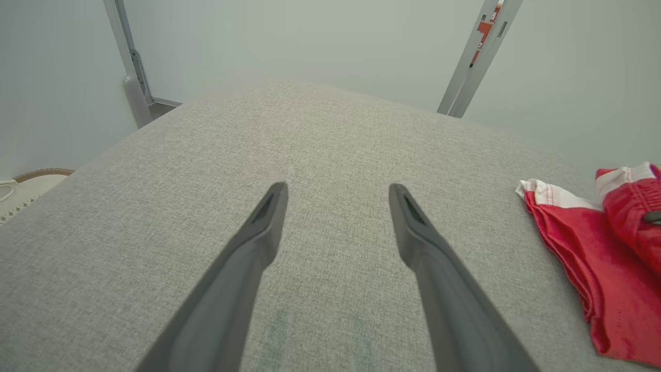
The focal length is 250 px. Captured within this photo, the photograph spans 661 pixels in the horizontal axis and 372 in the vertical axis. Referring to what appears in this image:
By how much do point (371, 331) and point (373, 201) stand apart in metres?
0.11

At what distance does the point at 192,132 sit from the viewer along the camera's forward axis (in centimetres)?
28.6

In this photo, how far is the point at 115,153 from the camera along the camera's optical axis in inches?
10.02

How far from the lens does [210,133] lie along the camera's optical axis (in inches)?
11.27

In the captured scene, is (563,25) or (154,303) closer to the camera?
(154,303)

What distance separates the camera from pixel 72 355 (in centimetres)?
12.6

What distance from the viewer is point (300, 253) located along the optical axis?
0.19 m

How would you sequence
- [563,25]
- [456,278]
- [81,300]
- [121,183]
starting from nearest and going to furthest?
[456,278] → [81,300] → [121,183] → [563,25]

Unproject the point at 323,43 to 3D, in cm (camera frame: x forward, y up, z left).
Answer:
(69.6, 36.6, 2.2)

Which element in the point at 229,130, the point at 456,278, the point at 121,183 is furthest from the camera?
the point at 229,130

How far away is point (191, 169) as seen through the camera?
0.777ft

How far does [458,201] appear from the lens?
0.808ft

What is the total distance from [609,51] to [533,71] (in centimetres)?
16.4

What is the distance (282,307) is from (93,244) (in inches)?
5.61

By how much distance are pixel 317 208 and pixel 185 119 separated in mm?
221

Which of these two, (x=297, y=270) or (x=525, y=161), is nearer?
(x=297, y=270)

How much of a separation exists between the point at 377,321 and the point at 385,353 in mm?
18

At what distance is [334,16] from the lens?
0.65 m

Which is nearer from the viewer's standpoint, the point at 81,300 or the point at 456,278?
the point at 456,278

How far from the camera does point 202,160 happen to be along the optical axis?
24.7 centimetres

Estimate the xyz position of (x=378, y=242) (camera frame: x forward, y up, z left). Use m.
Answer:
(0.201, -0.053, -0.038)

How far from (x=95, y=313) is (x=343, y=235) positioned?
166 mm

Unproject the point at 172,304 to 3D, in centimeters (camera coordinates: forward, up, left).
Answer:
(15.2, -8.0, 9.8)
